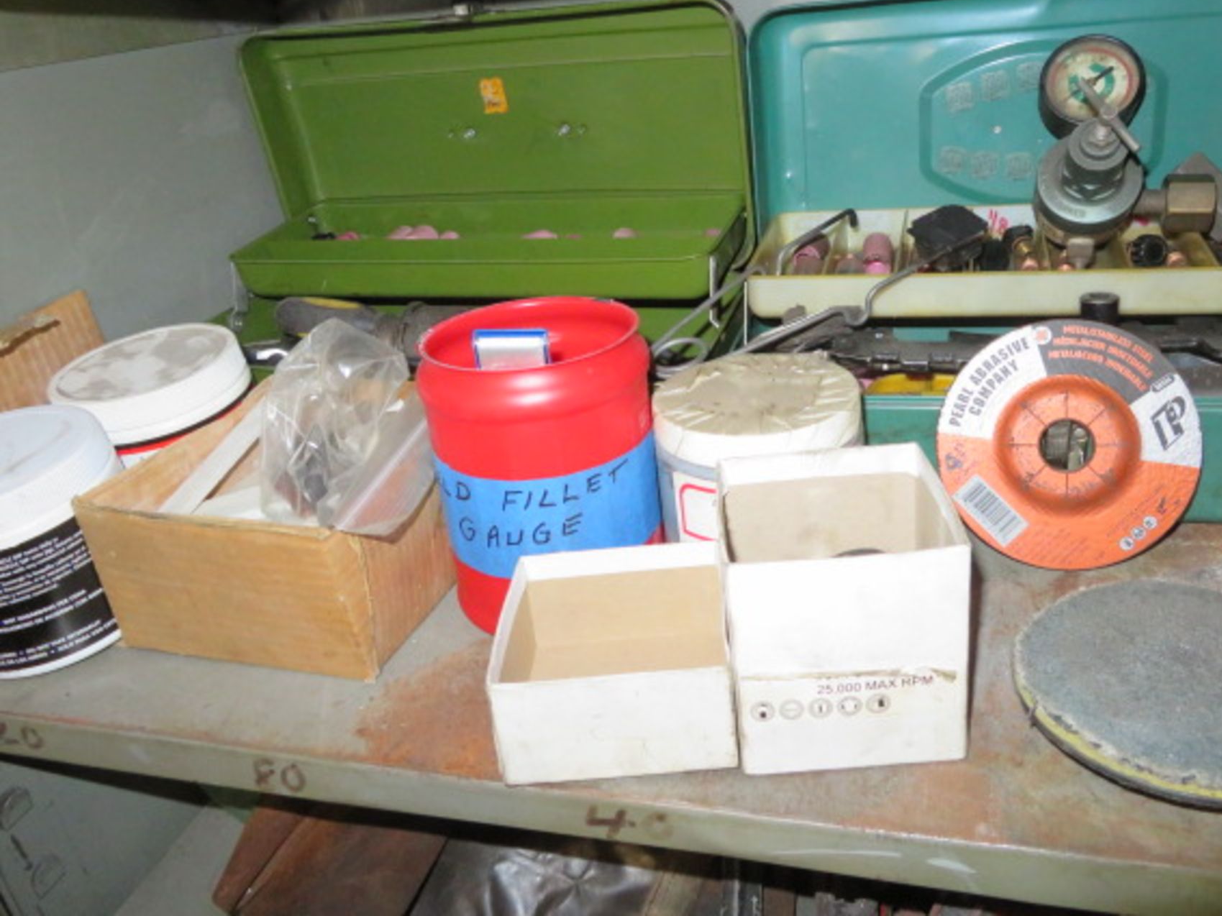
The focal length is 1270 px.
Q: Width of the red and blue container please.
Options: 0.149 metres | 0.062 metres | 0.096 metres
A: 0.096 metres
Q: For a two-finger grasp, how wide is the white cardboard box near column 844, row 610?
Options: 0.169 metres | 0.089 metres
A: 0.089 metres
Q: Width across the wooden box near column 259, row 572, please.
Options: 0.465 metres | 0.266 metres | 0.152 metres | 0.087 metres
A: 0.152 metres
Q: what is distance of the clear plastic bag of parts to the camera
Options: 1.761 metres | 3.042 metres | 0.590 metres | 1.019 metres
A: 0.590 metres
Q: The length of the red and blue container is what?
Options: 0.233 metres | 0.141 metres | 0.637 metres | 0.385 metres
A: 0.141 metres
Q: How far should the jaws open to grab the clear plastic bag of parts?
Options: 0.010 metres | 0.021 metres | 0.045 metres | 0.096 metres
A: 0.096 metres
